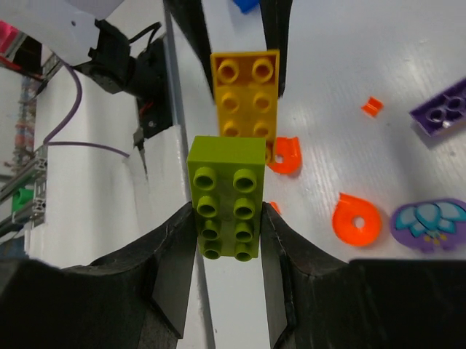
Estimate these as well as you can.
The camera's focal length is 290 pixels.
To stop the purple brick seen at (442, 112) from being pushed sideways into the lime-green brick seen at (226, 165), which side of the purple brick seen at (442, 112) should a stopper go on, right or left, as the camera sees it?
A: left
B: right
=> A
Should the operator aim the camera further right or left to frame the purple brick seen at (442, 112) in the middle?
A: left
B: right
=> B
